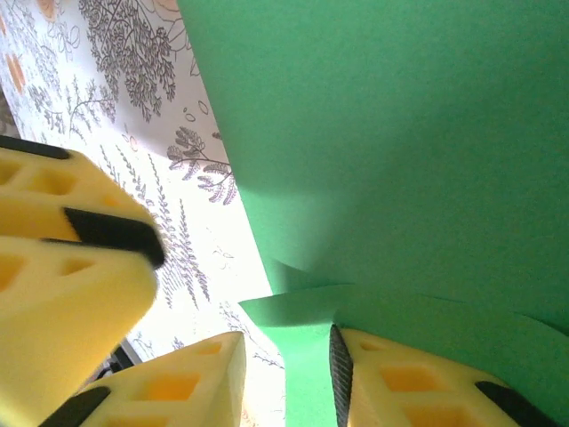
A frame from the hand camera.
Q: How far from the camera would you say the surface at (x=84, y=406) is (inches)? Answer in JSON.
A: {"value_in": 2.2}
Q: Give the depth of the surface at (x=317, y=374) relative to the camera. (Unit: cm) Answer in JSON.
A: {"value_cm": 10.8}
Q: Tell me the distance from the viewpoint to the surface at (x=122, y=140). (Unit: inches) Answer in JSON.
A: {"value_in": 6.8}
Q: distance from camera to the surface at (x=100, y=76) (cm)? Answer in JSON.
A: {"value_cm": 16.6}
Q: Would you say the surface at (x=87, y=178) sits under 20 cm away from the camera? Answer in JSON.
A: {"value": true}
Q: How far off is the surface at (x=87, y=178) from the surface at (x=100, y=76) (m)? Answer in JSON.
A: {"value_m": 0.101}
